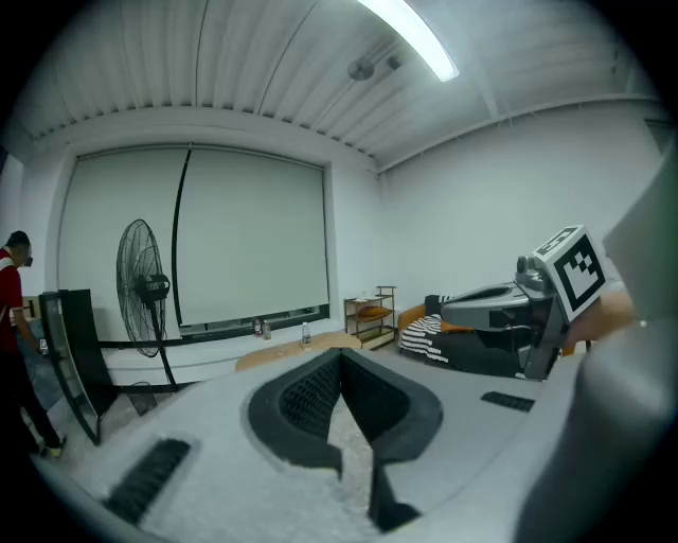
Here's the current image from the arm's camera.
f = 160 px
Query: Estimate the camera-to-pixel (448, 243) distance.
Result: About 191 cm.
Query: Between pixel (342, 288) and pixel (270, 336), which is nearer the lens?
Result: Pixel (270, 336) sits closer.
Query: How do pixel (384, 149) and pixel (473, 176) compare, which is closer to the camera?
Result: Should be pixel (473, 176).
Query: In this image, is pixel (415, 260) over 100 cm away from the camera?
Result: yes
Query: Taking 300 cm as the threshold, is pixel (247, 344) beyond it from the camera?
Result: no
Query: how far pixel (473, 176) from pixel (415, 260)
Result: Close to 142 cm.
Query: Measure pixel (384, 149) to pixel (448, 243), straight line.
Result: ~181 cm
